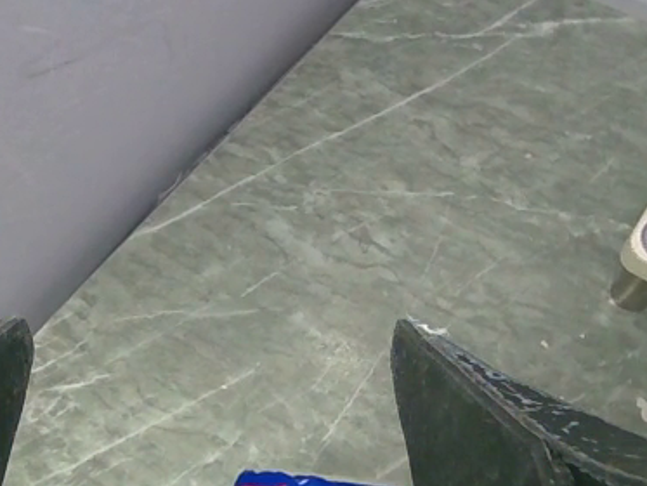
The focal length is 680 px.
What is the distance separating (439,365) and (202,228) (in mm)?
360

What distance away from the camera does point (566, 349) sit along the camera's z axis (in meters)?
0.42

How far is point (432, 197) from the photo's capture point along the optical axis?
18.67 inches

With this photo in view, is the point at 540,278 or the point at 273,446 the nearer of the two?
the point at 273,446

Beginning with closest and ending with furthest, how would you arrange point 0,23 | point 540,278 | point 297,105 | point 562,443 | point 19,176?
point 562,443 → point 0,23 → point 19,176 → point 540,278 → point 297,105

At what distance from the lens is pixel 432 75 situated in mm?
525

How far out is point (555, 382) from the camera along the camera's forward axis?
0.41 meters

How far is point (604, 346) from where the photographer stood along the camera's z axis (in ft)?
1.39

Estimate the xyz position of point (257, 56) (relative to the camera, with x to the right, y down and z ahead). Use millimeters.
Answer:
(-52, -145, 527)

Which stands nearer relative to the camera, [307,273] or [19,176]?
[19,176]

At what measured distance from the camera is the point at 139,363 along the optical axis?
422 millimetres

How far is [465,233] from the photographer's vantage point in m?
0.46

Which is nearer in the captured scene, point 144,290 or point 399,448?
point 399,448

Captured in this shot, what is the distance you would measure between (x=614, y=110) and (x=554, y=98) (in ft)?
0.13

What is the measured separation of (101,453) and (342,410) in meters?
0.15

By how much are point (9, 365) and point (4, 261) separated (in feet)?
1.01

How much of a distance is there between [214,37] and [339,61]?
111 millimetres

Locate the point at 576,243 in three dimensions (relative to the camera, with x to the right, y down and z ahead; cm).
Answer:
(15.9, 0.1, 45.5)

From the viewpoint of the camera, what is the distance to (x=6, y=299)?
1.386ft

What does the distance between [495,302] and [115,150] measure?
0.861 feet

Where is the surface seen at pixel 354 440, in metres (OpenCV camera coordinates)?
(0.017, 0.114, 0.398)

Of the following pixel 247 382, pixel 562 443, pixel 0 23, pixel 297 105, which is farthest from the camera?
pixel 297 105

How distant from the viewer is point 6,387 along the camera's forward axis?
0.407 ft
